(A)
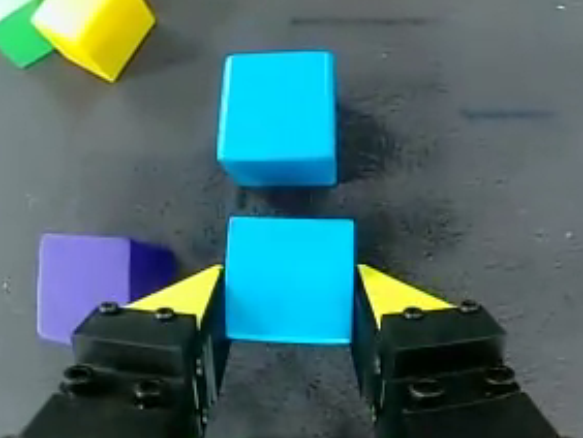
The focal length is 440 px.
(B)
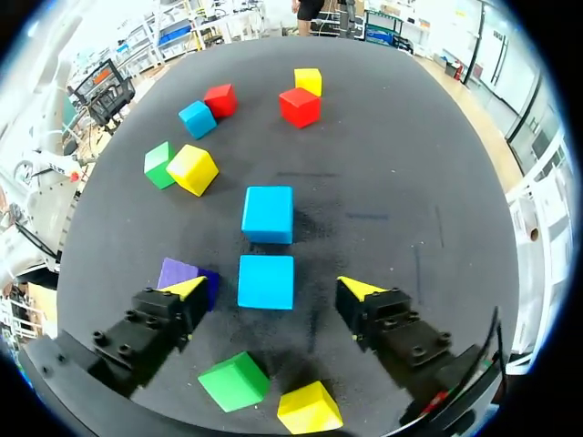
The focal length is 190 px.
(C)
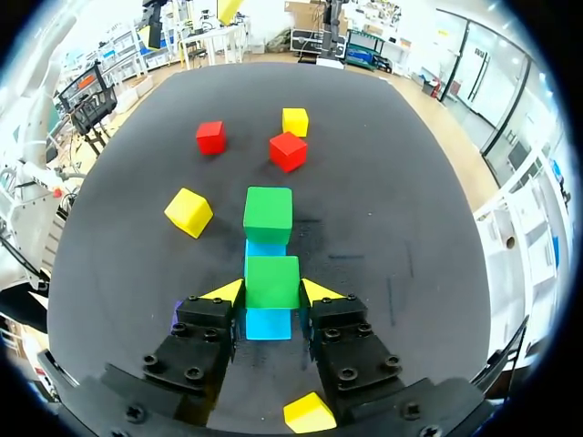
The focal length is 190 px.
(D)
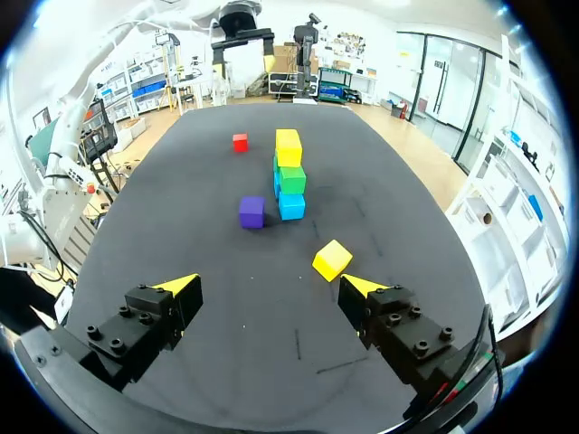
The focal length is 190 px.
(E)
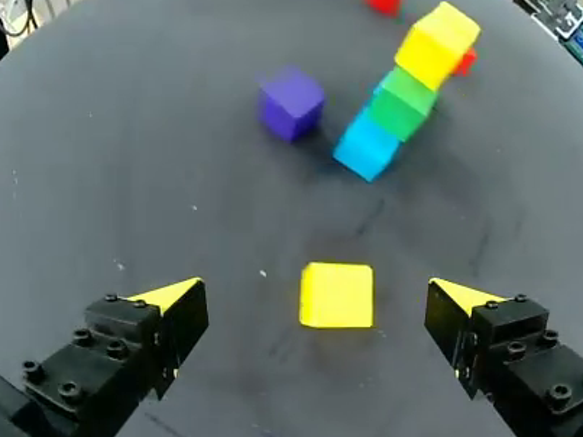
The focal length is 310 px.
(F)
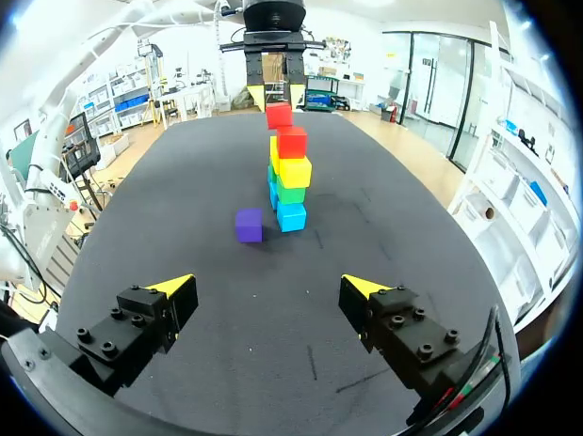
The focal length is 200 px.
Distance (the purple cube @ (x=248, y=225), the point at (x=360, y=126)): 359.1 centimeters.
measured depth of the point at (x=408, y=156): 238.3 centimeters.
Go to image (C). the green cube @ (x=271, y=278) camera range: 9.8 centimeters.
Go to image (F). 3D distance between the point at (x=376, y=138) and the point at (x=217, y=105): 303.5 centimeters.
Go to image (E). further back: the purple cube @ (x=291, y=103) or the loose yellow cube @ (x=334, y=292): The purple cube.
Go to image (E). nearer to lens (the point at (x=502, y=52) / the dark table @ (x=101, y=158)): The dark table @ (x=101, y=158).
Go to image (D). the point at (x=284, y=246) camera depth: 23.9 centimeters.
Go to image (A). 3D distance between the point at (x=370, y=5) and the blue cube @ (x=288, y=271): 10.4 centimeters.
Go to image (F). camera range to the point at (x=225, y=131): 52.2 centimeters.
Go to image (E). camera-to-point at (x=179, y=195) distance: 17.5 centimeters.
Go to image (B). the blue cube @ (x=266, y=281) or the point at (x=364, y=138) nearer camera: The blue cube @ (x=266, y=281).
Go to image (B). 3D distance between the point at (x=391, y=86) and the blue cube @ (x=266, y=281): 32.3 centimeters.
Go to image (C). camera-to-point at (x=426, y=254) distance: 16.7 centimeters.
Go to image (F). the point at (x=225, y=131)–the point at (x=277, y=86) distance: 331.3 centimeters.
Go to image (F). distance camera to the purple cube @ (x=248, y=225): 22.3 centimeters.
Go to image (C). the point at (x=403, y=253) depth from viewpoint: 16.9 centimeters.
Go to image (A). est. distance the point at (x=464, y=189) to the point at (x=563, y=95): 5.3 centimeters.
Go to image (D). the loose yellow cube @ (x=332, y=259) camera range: 19.2 centimeters.
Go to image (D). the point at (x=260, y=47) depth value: 275.9 centimeters.
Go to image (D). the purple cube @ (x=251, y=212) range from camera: 23.7 centimeters.
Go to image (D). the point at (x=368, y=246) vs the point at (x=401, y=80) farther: The point at (x=401, y=80).
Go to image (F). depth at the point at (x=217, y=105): 329.6 centimeters.
